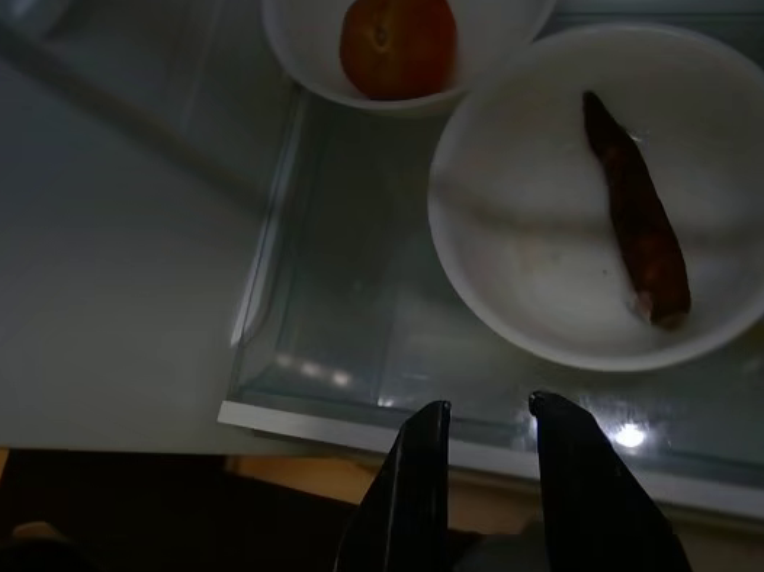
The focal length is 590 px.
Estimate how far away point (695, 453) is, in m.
0.25
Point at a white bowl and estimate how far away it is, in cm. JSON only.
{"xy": [482, 196], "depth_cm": 27.9}
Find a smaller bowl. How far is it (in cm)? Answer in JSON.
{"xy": [302, 22], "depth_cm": 30.9}
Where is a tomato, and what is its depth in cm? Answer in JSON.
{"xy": [397, 34], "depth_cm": 28.2}
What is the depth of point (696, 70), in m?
0.25
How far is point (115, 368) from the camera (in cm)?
22.9
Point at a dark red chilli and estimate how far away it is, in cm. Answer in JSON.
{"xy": [638, 224], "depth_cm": 26.1}
